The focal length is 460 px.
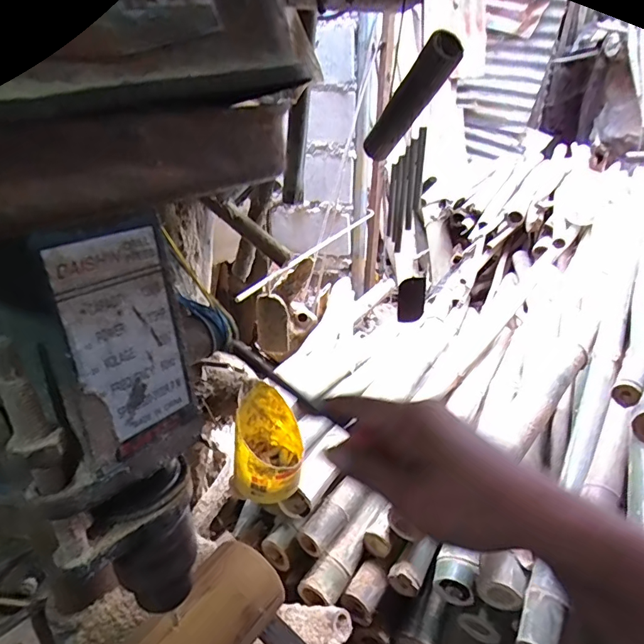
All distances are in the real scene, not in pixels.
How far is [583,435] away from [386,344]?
31.07 inches

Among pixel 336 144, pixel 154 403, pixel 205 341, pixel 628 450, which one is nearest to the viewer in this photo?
pixel 154 403

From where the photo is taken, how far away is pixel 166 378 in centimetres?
19.5

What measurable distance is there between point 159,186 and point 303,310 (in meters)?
1.222

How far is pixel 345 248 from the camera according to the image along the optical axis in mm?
2020

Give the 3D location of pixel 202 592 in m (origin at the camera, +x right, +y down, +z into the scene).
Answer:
(-0.072, 0.163, 0.280)

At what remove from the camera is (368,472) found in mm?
262

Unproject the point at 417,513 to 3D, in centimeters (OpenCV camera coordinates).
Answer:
(4.9, 9.9, 24.0)

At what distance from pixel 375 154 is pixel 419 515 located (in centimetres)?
49.0

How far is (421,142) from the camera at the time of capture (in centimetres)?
53.1

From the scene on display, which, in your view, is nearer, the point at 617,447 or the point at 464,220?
the point at 617,447

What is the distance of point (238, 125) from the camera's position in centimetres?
15.1

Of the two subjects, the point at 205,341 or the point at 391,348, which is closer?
the point at 205,341

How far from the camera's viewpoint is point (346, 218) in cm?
199.2

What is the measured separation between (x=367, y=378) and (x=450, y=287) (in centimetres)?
59.1

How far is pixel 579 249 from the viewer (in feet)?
5.596

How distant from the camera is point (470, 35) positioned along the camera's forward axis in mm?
2330

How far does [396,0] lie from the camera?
1.739 feet

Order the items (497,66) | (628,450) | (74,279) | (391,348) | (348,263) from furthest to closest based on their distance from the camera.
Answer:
(497,66)
(348,263)
(391,348)
(628,450)
(74,279)

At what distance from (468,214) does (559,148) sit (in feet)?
3.039

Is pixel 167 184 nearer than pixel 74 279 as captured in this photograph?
Yes

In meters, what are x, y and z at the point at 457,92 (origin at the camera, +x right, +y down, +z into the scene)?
(0.756, -1.281, 2.593)

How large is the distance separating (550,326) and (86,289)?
3.765ft
